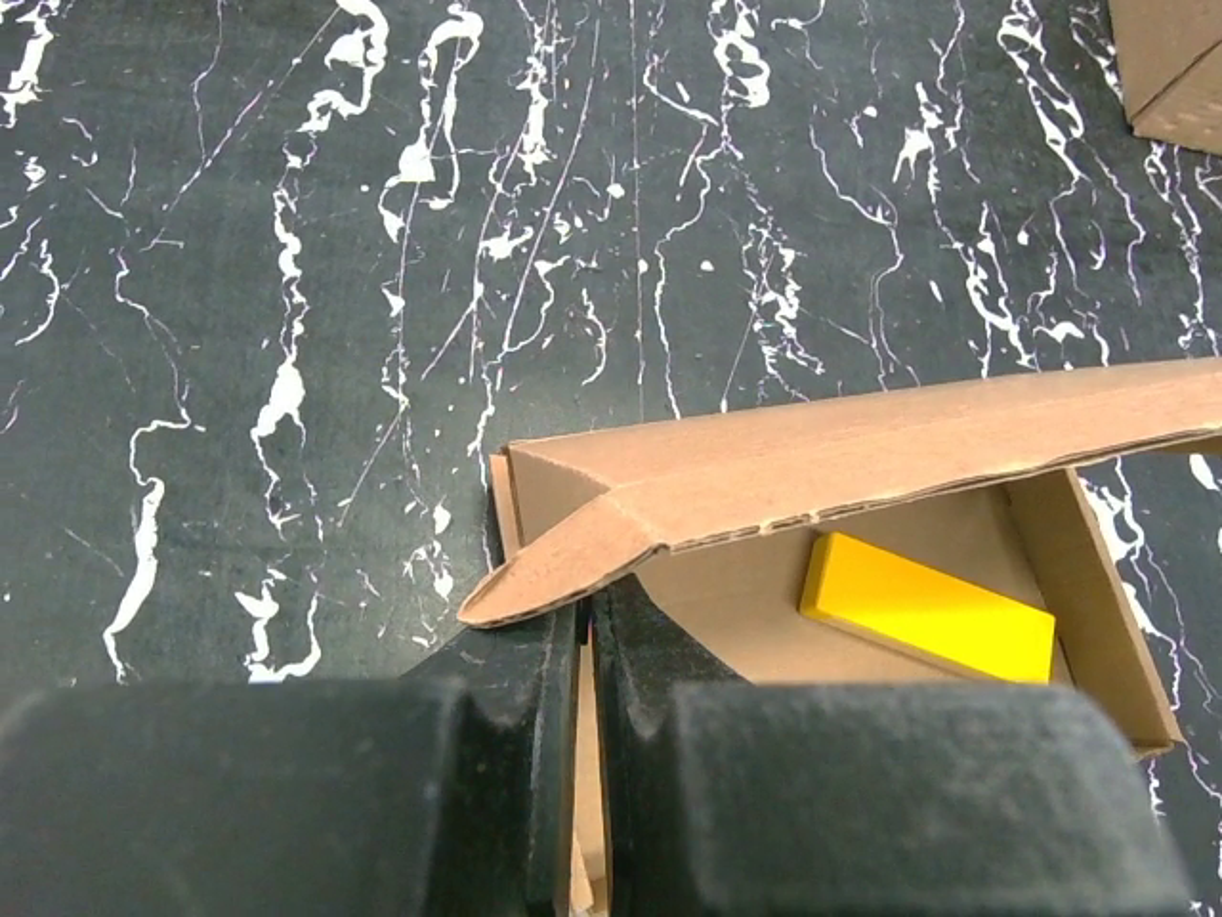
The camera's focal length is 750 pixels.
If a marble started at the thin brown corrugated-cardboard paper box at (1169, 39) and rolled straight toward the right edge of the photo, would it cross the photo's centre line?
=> No.
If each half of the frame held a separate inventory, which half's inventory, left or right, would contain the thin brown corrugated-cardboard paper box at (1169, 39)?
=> Right.
